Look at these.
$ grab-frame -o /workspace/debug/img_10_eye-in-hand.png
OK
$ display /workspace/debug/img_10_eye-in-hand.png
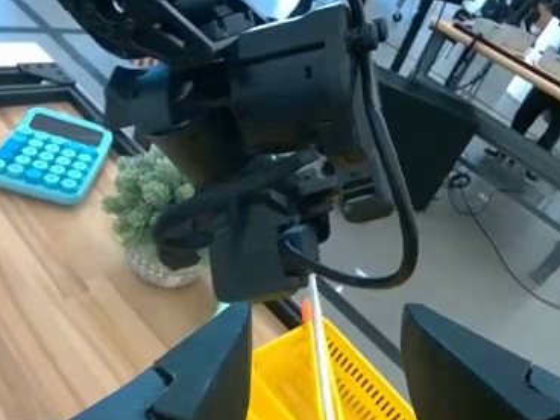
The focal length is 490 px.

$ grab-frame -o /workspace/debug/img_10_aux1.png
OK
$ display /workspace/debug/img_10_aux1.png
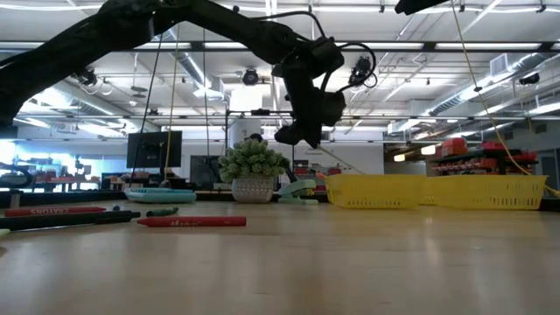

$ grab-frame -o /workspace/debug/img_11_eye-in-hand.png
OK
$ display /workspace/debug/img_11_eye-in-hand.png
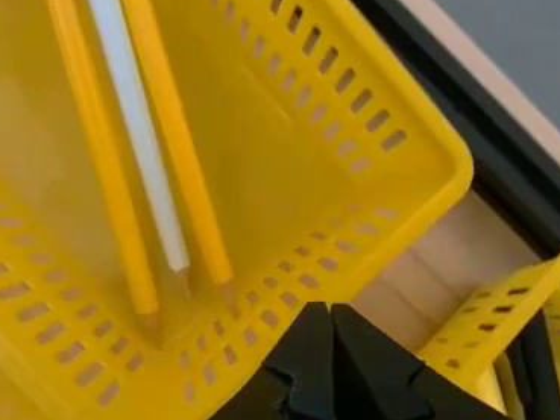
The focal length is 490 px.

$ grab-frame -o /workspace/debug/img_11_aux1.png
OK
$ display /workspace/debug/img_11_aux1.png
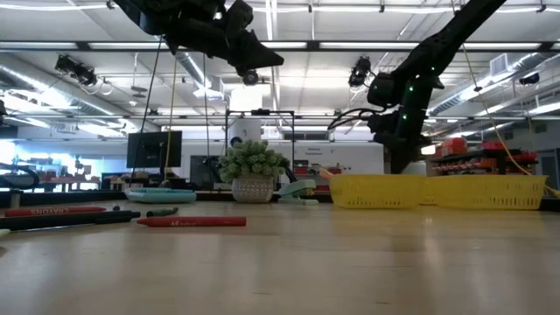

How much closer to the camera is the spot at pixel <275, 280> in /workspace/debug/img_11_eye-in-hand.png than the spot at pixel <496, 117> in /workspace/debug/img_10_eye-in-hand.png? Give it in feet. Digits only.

7.9

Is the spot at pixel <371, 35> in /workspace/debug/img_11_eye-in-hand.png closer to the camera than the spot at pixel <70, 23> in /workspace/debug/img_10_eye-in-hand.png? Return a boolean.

true

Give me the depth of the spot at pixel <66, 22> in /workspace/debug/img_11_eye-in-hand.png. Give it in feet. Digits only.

0.4

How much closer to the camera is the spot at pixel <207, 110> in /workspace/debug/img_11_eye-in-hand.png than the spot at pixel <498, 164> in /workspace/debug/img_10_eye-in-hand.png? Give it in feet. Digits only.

8.6

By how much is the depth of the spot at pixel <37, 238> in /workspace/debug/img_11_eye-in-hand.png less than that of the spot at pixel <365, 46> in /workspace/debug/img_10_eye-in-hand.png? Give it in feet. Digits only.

0.3

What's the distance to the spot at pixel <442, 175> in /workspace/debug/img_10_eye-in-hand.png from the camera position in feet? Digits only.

8.3

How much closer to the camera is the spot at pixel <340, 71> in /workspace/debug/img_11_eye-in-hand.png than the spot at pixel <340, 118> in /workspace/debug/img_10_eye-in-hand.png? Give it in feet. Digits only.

0.4

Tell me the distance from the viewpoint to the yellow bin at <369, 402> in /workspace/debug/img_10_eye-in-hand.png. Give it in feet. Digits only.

1.5

